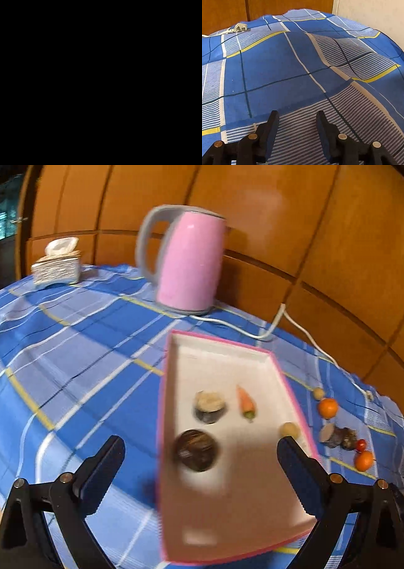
Which one is farther, camera-wise: the plug near x=239, y=28 or the spot at x=284, y=75?
the plug near x=239, y=28
Taking the spot at x=280, y=157 as the reference, how far behind it is the spot at x=362, y=92 in depth? Measure in inches.
about 1.7 inches
Looking at this photo, what's the depth of the spot at x=324, y=69? Measure in inches.
about 7.4 inches
From the camera's viewpoint, is the spot at x=386, y=55 closer in than the spot at x=215, y=63? True or false?
false
How far away does the spot at x=371, y=61 sit from the point where this was shot? Measure in inches.
about 7.5 inches
How much is the distance from the spot at x=280, y=157 to the spot at x=362, y=92? Measure in inches.
about 4.7 inches
